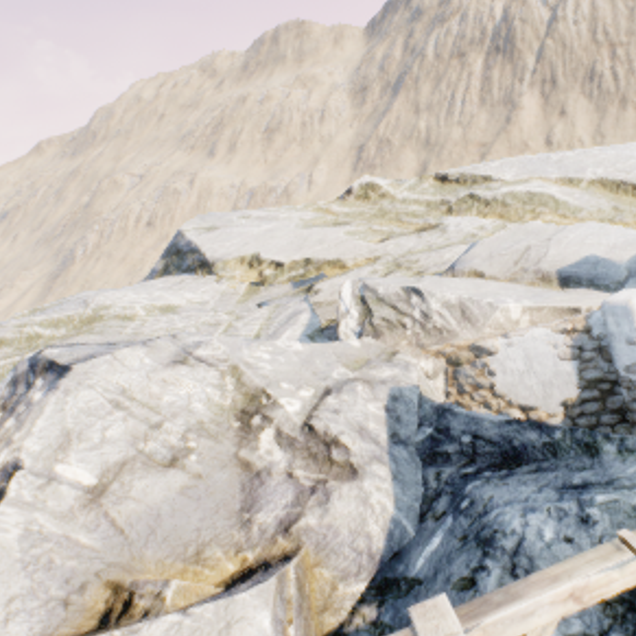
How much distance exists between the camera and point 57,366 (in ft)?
33.2

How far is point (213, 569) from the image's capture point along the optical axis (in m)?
8.63

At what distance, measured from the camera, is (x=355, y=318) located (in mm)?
12358

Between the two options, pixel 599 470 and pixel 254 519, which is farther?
pixel 254 519

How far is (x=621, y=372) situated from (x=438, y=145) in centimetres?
5676

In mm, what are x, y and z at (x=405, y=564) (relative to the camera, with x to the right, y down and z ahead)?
(1036, 2816, 7961)

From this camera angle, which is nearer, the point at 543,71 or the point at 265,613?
the point at 265,613

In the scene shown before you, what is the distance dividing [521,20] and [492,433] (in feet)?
211

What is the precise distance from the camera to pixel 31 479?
8745 millimetres

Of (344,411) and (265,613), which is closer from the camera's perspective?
(265,613)

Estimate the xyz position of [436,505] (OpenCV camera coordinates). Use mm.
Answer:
(1475, 2293, 8439)

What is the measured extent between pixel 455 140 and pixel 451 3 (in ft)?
83.7

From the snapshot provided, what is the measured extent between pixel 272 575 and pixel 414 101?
69.1 metres

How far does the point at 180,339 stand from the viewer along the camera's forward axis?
10617 millimetres

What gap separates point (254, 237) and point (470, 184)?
6720 millimetres

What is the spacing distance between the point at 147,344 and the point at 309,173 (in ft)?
222

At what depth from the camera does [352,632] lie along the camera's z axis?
770 centimetres

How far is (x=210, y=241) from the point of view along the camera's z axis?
68.6 ft

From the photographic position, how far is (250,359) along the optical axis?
10492 mm

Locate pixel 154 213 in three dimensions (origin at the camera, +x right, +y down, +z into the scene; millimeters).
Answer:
(-17574, -11849, 83501)

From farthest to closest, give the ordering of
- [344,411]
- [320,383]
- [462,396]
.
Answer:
[462,396] → [320,383] → [344,411]

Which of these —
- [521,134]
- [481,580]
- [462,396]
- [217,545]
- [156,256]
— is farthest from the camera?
[156,256]

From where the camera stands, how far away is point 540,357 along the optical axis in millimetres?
10505
